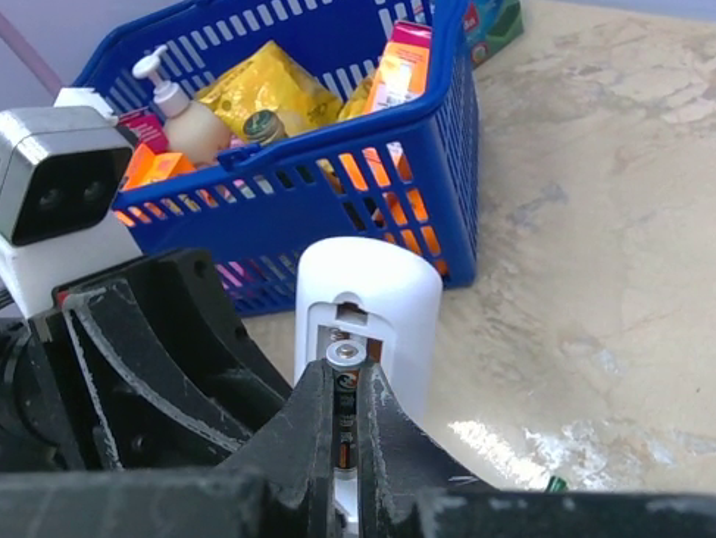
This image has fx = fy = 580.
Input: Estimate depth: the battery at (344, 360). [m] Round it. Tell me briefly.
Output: Looks like 0.14 m.
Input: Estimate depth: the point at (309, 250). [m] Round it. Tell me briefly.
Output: Looks like 0.18 m.
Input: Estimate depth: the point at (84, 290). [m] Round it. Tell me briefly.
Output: Looks like 0.19 m.
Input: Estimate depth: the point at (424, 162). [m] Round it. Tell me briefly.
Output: Looks like 0.37 m.
